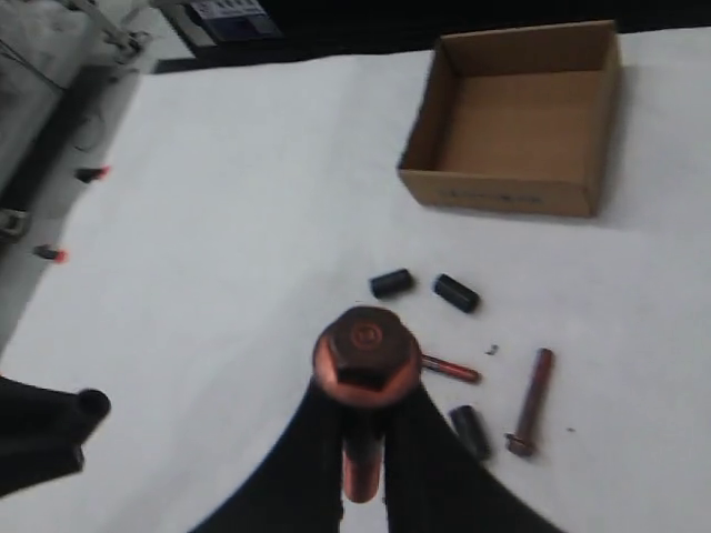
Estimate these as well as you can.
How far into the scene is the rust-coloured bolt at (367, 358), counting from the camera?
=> 3.2 inches
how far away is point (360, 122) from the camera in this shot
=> 21.4 inches
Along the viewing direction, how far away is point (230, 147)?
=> 23.6 inches
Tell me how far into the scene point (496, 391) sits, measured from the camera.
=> 15.1 inches
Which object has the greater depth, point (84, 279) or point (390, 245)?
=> point (84, 279)
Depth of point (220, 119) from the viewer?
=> 24.6 inches
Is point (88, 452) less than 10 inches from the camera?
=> no
